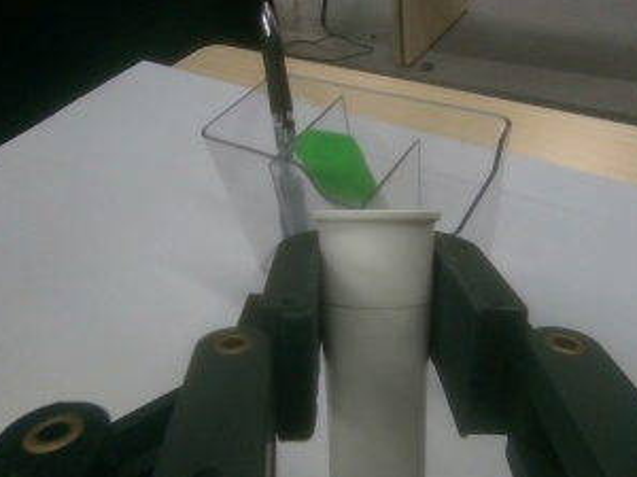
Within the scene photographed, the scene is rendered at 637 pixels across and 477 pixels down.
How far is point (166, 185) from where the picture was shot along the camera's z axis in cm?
37.3

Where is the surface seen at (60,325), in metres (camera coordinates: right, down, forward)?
(-0.160, 0.054, 0.290)

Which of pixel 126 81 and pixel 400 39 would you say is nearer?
pixel 126 81

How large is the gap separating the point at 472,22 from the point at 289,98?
2.04 metres

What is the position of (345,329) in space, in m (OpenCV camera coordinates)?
(0.005, 0.016, 0.081)

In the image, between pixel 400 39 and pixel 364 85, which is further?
pixel 400 39

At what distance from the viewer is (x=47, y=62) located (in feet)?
3.49

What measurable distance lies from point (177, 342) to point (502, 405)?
0.741 feet

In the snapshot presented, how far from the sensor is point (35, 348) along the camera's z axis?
28.0cm

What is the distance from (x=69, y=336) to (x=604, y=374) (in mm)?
295

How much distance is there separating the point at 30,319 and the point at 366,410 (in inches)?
11.57

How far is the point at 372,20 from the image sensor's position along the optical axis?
208.9cm

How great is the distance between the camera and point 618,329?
226 millimetres

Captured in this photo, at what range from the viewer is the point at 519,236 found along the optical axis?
0.28 metres

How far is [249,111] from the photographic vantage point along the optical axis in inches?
9.44

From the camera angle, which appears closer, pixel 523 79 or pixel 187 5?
pixel 187 5

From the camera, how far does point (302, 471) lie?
207mm

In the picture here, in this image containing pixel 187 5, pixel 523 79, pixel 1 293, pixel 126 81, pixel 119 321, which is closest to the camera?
pixel 119 321

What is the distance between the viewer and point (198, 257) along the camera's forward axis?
31.1 cm

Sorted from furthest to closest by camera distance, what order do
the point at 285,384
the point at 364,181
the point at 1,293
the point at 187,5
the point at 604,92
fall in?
the point at 604,92 → the point at 187,5 → the point at 1,293 → the point at 364,181 → the point at 285,384

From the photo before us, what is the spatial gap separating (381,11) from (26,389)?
2243mm

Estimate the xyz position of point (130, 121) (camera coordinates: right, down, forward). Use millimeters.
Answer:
(-182, -113, 451)

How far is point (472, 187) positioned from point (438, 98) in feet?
0.81
